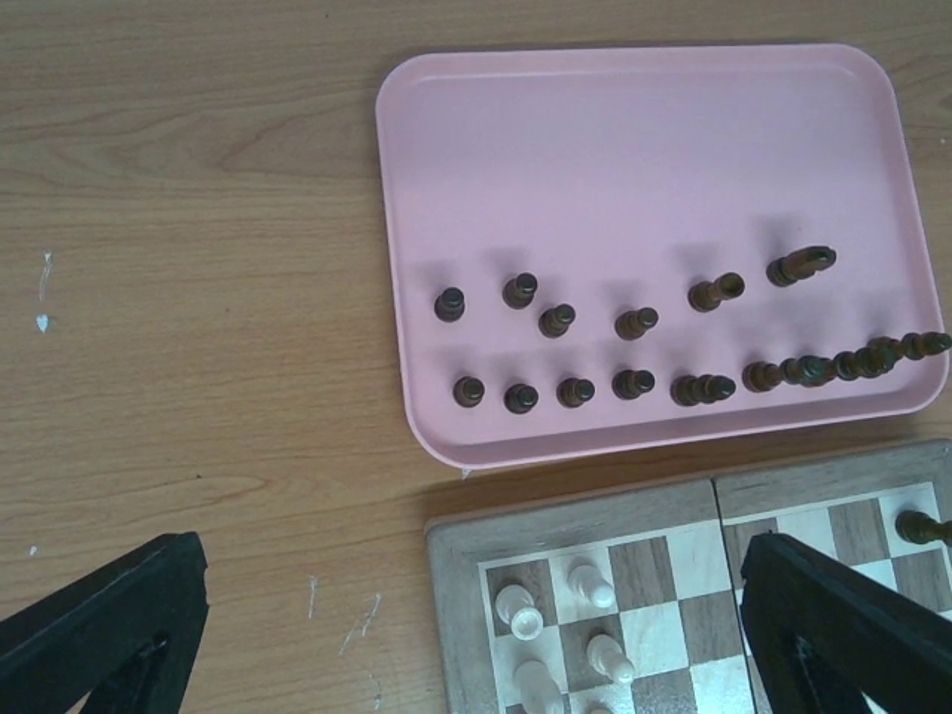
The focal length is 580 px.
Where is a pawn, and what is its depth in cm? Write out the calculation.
Pixel: (606, 658)
Opposite edges: (590, 640), (631, 681)
Apparent size = sqrt((631 - 590)**2 + (681 - 640)**2) = 58 px
Physical size ~ 2.5 cm
Distance = focal length * physical size / apparent size = 580 * 2.5 / 58 = 25.0 cm
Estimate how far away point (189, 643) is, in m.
0.090
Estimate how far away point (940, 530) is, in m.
0.279
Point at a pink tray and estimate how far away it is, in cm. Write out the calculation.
Pixel: (626, 177)
Opposite edges: (392, 267), (918, 214)
Apparent size = sqrt((918 - 392)**2 + (267 - 214)**2) = 529 px
Physical size ~ 30.6 cm
Distance = focal length * physical size / apparent size = 580 * 30.6 / 529 = 33.6 cm
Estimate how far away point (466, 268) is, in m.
0.307
